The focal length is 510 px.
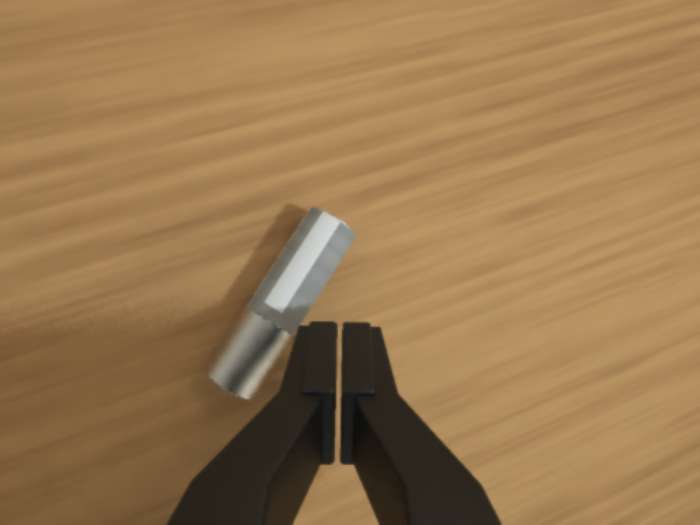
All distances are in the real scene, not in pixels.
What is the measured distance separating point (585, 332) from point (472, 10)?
10.6 centimetres

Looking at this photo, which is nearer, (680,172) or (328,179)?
(328,179)

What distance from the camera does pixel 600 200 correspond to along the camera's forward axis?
0.164m

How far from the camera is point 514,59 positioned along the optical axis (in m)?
0.155

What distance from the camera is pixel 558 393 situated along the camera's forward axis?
16.1 cm

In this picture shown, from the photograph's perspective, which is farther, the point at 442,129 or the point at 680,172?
the point at 680,172

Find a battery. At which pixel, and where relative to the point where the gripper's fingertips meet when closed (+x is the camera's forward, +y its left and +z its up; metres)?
(280,304), offset (0.005, 0.014, 0.012)

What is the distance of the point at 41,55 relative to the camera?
12.3cm

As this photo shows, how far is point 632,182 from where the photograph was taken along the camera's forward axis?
167mm

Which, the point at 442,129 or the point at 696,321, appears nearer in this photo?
the point at 442,129

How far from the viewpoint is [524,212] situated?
157mm

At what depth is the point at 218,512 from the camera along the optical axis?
70 mm

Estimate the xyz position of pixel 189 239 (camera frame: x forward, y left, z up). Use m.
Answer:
(0.132, 0.042, 0.006)

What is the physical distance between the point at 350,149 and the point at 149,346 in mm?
75

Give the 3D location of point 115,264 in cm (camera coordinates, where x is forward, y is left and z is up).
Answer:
(12.8, 5.9, -0.1)

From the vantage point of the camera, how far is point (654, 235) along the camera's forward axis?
0.556ft

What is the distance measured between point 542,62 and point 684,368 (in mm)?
114

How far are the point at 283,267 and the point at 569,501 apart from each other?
121 mm
